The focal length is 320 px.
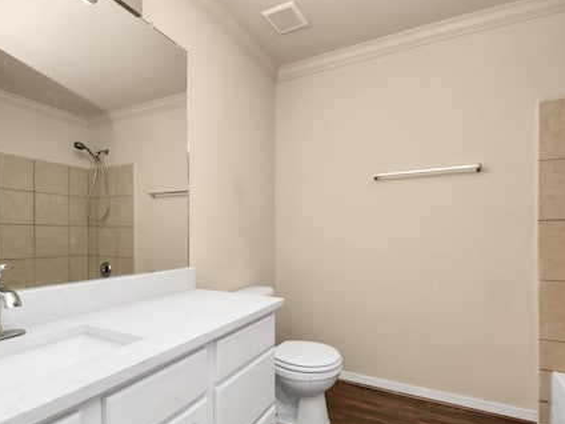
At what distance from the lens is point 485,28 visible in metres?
2.00

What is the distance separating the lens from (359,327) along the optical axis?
88.3 inches

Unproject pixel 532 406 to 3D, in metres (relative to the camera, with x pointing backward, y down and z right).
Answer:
(-1.76, 1.10, 1.41)

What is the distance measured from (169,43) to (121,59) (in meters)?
0.29

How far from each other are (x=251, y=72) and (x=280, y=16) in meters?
0.42

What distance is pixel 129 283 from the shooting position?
4.45 ft

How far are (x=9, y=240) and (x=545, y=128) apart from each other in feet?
8.24

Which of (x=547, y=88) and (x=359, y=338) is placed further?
(x=359, y=338)

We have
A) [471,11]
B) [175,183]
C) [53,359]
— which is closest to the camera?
[53,359]

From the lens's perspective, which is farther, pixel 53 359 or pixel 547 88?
pixel 547 88

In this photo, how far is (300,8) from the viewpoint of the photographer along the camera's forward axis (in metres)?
1.97

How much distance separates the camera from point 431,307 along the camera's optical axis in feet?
6.70

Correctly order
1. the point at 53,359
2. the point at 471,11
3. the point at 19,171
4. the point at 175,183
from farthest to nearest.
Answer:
the point at 471,11 → the point at 175,183 → the point at 19,171 → the point at 53,359

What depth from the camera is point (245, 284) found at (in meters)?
2.17

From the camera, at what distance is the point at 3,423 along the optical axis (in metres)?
0.50

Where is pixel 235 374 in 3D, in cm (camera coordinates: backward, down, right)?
(-108, 56, -16)

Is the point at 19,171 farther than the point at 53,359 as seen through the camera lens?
Yes

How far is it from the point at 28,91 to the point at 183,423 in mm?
1190

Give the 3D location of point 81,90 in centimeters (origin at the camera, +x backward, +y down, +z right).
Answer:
(-131, -47, -79)

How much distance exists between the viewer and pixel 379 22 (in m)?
2.09

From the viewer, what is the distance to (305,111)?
2.52 meters

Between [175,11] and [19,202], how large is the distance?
120 cm

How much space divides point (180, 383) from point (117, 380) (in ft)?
0.74
